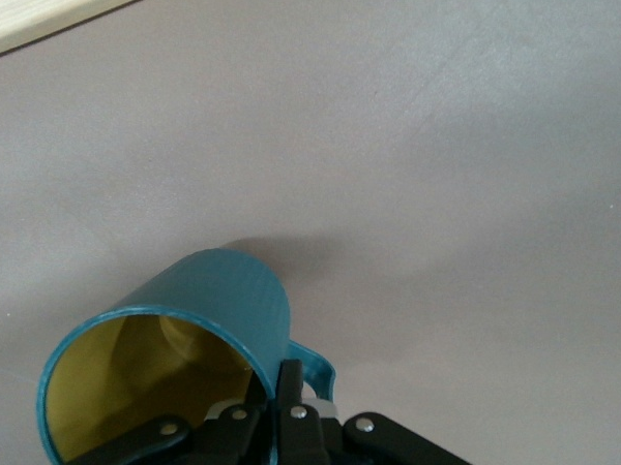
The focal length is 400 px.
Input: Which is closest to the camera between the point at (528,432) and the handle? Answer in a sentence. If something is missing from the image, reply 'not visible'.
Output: I'd say the handle.
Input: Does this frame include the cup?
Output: yes
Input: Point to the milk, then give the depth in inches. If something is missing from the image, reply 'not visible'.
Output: not visible
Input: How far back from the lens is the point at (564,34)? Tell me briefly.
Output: Looks like 8.7 inches.
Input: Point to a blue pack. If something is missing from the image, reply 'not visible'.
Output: not visible
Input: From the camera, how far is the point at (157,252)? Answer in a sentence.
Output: That's 9.3 inches.
